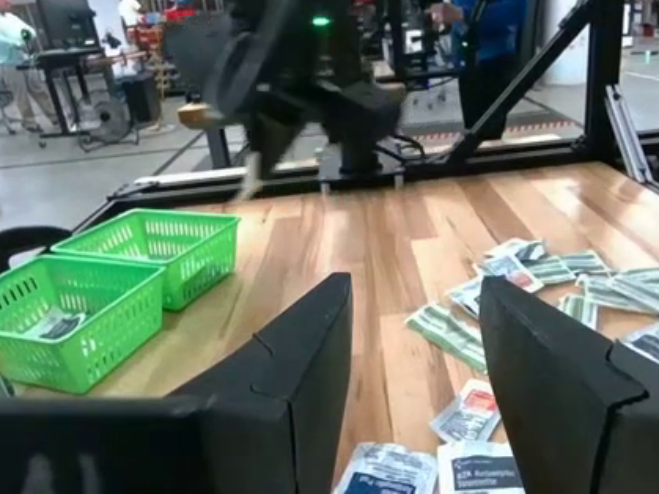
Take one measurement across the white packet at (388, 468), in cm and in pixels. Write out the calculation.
True size ≈ 5.2 cm
Edge pixels: (346, 468), (436, 468)
Size in pixels = 436 - 346 = 90 px
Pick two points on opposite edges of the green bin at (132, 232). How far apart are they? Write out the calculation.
True size ≈ 16.9 cm
Edge pixels: (54, 251), (232, 265)
Size in pixels = √((232 - 54)² + (265 - 251)²) = 179 px
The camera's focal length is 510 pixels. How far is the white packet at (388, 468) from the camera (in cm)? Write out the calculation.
Depth = focal length · true size / size in pixels = 510 · 5.2 / 90 = 29.5 cm
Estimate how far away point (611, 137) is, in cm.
75.6
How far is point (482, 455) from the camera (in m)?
0.291
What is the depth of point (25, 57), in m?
4.588
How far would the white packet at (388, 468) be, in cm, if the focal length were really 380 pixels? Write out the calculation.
Depth = focal length · true size / size in pixels = 380 · 5.2 / 90 = 22.0 cm
